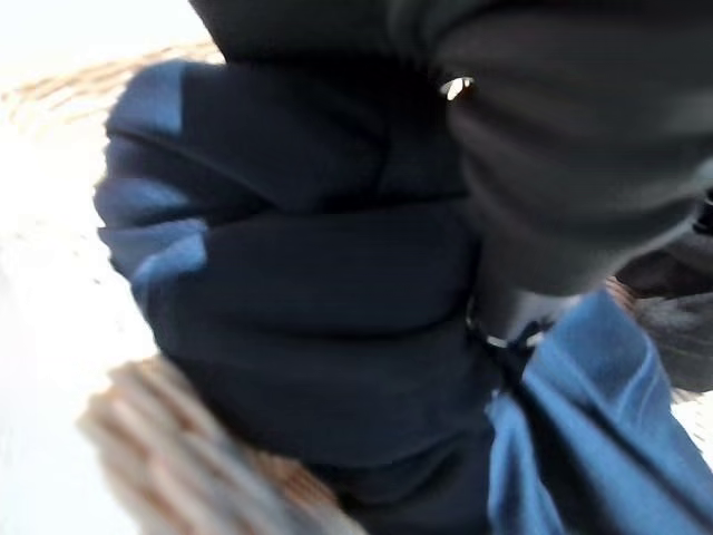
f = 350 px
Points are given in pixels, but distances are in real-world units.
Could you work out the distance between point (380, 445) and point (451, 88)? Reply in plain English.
Around 0.094 m.
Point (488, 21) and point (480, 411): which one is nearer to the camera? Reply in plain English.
Point (488, 21), it seems.
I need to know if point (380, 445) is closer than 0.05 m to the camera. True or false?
false
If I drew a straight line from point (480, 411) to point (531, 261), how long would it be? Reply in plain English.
Around 0.054 m, point to point.
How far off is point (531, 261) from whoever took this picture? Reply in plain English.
About 0.079 m.
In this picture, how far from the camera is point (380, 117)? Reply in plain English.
Roughly 0.088 m.
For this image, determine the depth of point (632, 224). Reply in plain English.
Depth: 0.067 m.
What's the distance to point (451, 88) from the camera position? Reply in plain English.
0.078 m from the camera.
